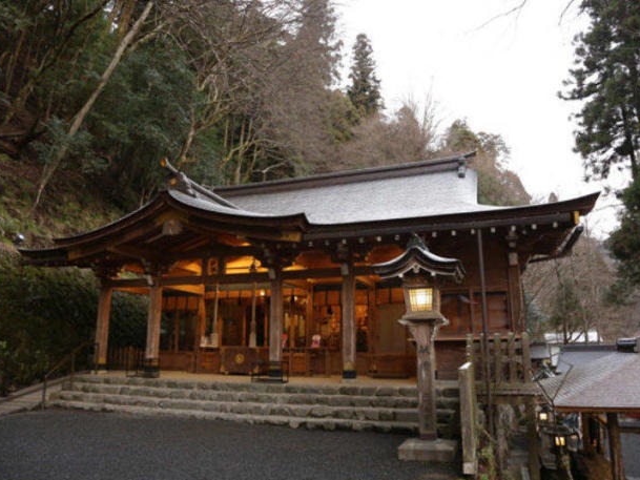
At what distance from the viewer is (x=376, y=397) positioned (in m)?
8.38

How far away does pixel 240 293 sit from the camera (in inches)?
536

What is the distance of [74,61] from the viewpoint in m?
15.4

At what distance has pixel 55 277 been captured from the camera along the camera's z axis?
13445mm

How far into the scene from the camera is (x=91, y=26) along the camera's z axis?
15169 millimetres

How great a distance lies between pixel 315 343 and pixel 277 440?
5268 mm

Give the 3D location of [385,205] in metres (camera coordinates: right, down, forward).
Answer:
(1.86, -0.99, 12.68)

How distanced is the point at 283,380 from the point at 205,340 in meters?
3.95

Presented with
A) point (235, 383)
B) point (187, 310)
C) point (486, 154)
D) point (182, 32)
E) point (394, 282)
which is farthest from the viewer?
point (486, 154)

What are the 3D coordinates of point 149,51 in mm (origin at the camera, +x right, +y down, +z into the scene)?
(-7205, -7965, 18846)

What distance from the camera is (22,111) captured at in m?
18.7

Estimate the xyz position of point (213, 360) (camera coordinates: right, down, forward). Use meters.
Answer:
(-3.07, 3.49, 12.86)

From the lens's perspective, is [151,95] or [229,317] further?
[151,95]

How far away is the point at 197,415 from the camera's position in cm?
890

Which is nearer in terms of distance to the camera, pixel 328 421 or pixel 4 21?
pixel 328 421

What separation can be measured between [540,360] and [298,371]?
6424 mm

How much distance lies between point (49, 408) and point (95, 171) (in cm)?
1090

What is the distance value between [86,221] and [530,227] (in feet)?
51.1

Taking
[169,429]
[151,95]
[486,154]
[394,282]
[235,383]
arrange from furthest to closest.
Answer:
1. [486,154]
2. [151,95]
3. [394,282]
4. [235,383]
5. [169,429]

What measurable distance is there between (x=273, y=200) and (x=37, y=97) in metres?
10.1

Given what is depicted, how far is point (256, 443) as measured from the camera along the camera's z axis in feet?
22.7

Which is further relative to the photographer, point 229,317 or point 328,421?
point 229,317

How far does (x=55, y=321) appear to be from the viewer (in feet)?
41.0
